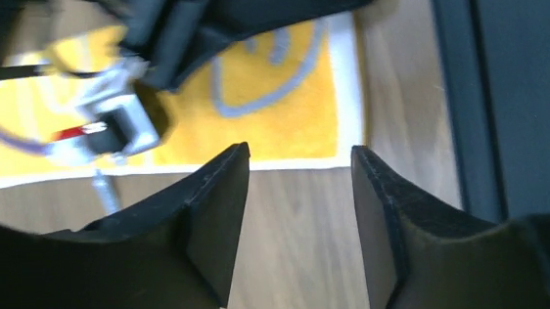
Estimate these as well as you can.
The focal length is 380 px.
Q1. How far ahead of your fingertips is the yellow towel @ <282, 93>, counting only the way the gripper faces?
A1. 8.5 cm

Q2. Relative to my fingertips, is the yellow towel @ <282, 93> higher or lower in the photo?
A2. higher

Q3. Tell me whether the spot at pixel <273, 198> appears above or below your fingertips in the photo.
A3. below

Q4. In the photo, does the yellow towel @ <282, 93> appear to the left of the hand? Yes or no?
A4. yes

